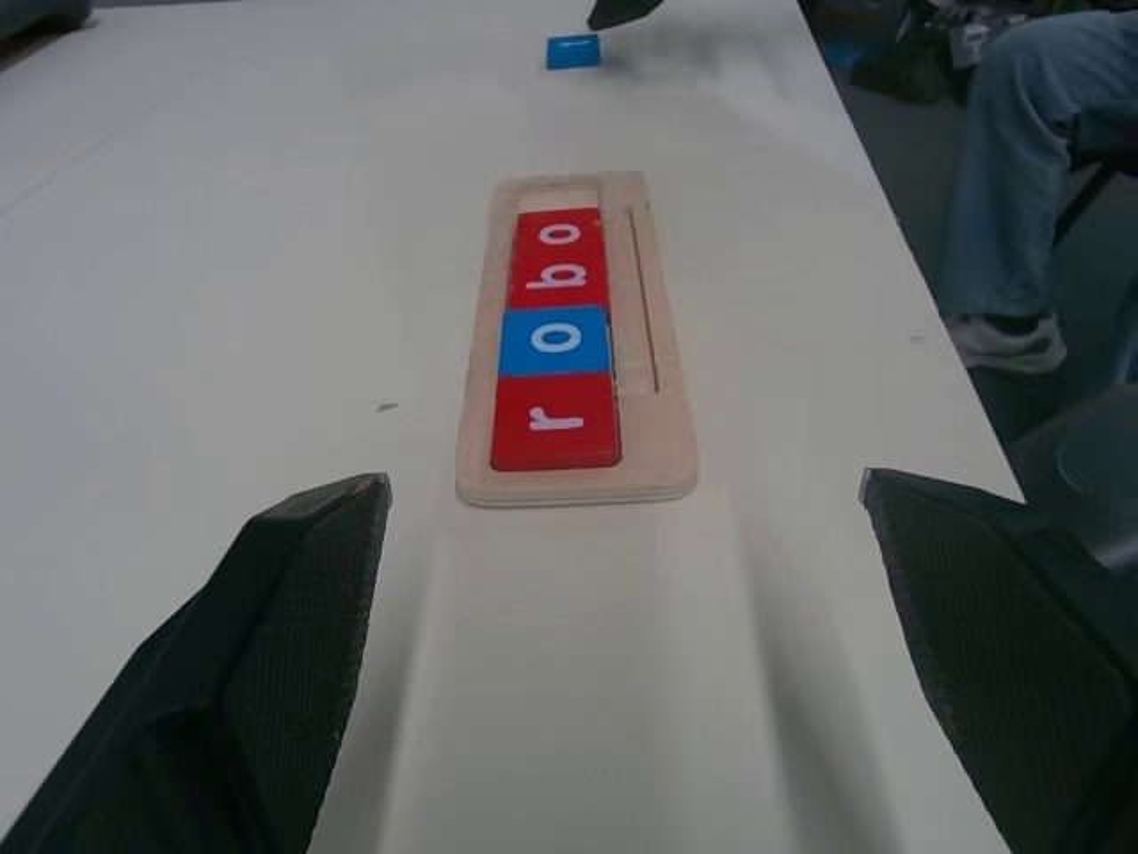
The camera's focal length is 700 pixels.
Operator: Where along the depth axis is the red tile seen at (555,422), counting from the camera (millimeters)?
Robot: Maybe 175 mm.
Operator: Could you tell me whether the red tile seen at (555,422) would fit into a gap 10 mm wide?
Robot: no
